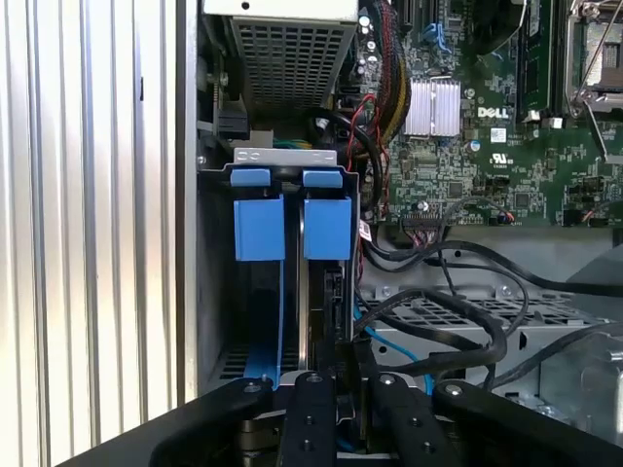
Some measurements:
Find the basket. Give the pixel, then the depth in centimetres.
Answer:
no basket visible
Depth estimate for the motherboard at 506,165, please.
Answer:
around 31.7 cm
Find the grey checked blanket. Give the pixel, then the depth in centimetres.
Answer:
not in this picture
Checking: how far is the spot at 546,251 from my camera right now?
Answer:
around 33.8 cm
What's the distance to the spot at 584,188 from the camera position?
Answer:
around 32.2 cm
